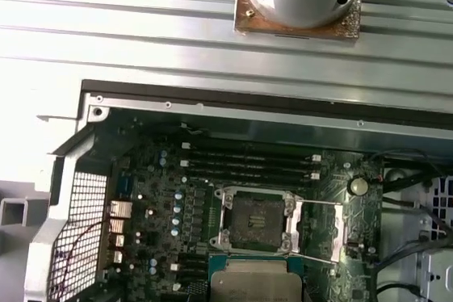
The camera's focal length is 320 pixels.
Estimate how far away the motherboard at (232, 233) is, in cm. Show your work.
Real size ≈ 28.7 cm
Opposite edges: (125, 225), (377, 245)
Apparent size = √((377 − 125)² + (245 − 225)²) = 253 px
Depth = focal length × real size / apparent size = 320 × 28.7 / 253 = 36.3 cm
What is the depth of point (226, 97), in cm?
22.8
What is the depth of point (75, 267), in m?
0.28
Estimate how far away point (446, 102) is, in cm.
40.3
